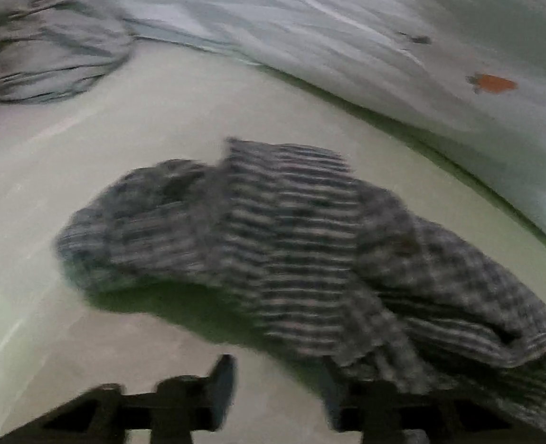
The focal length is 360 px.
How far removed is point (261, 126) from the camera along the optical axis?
446 mm

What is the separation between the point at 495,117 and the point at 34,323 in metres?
0.592

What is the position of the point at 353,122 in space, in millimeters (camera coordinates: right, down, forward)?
(123, -156, 521)

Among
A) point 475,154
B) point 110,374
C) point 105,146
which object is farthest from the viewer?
point 475,154

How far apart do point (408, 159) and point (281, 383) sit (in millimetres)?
396

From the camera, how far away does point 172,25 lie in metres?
0.541

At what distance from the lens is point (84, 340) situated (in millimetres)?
215

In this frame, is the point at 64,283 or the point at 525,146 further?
the point at 525,146

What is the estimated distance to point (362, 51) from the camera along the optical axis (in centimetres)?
47.2

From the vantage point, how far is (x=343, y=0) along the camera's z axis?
44.2cm

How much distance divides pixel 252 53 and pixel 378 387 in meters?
0.562

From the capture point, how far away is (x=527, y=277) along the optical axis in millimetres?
399

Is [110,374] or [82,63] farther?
[82,63]

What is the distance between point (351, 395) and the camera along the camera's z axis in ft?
0.284

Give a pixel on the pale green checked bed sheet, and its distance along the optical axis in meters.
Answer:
(16, 277), 0.229 meters

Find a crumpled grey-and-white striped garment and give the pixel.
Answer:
(301, 248)

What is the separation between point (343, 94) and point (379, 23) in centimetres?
13.0

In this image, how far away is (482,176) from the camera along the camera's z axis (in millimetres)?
502

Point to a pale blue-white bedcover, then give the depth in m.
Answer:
[420, 30], 0.417 m

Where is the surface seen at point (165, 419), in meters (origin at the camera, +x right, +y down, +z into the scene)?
(-0.026, 0.046, 0.071)
